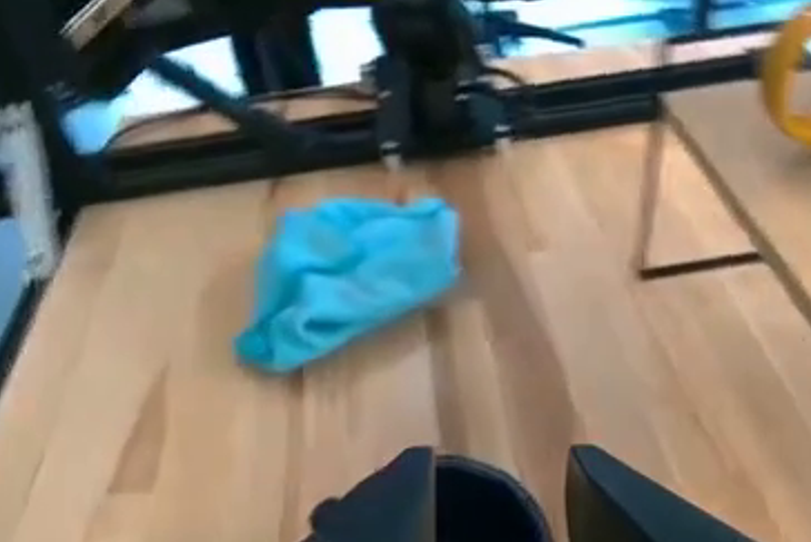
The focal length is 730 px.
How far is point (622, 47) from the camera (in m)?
0.810
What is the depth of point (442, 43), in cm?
63.8
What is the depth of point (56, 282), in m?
0.623
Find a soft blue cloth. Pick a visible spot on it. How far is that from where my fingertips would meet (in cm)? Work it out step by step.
Where the fingertips would meet: pixel (510, 475), depth ≈ 10.9 cm
Soft blue cloth: pixel (350, 277), depth ≈ 53.2 cm
Ahead = object depth - fingertip depth = 53.2 - 10.9 = 42.3 cm
Right of the fingertips ≈ -7.6 cm
Down from the fingertips ≈ -7.3 cm
Total distance = √(ahead² + right² + down²) = √(42.3² + (-7.6)² + (-7.3)²) = 43.6 cm
